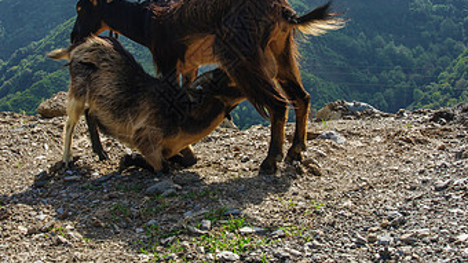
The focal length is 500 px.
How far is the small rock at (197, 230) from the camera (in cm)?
376.2
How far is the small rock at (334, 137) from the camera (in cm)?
609.0
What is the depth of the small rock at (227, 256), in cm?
329.9
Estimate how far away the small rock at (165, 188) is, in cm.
472.3
